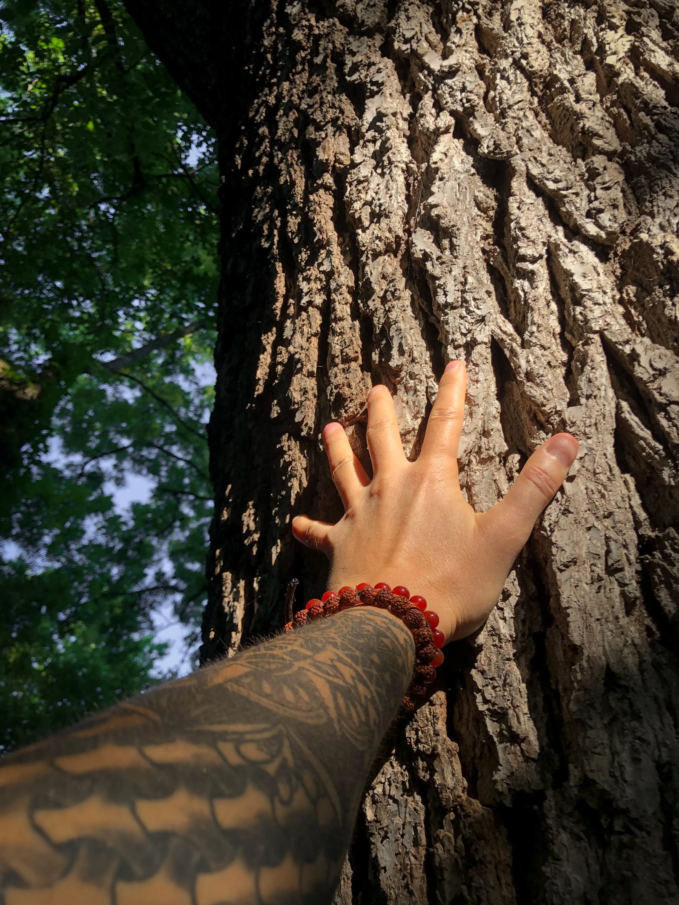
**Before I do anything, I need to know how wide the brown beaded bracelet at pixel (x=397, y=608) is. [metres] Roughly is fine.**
0.08

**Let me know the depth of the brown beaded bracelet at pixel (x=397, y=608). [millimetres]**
330

